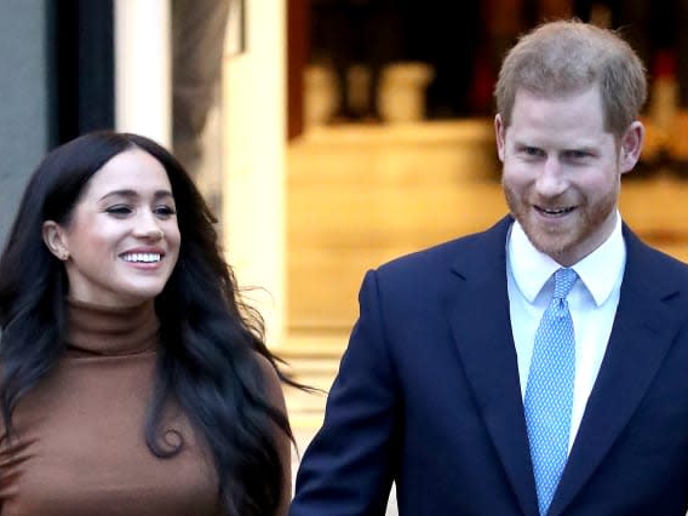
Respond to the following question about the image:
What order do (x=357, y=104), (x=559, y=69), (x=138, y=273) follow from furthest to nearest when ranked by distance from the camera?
(x=357, y=104) > (x=138, y=273) > (x=559, y=69)

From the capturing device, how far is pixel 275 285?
731 inches

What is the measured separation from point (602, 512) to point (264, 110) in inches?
438

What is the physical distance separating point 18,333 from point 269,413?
0.55 metres

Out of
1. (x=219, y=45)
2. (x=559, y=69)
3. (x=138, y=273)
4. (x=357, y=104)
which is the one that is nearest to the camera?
(x=559, y=69)

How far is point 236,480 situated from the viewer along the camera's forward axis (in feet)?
27.7

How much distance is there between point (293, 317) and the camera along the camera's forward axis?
22.1m

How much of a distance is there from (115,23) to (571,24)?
7642 mm

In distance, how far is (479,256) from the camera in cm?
728

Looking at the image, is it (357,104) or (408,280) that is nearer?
(408,280)

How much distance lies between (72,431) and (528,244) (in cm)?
163

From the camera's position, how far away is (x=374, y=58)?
35.7 meters

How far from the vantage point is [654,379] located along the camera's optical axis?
277 inches

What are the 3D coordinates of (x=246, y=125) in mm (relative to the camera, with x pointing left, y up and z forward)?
(411, 559, 17719)

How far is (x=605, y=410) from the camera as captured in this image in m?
6.96

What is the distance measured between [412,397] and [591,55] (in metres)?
0.71

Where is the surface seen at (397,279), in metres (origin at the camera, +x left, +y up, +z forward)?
(-0.09, -0.04, 7.30)

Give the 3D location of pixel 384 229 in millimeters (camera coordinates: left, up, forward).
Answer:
(-278, 195, 28734)

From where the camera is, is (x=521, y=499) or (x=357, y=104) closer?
(x=521, y=499)

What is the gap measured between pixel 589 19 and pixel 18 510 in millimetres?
15792

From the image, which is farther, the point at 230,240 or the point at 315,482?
the point at 230,240

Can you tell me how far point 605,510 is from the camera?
6.94m

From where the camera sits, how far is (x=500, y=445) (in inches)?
274
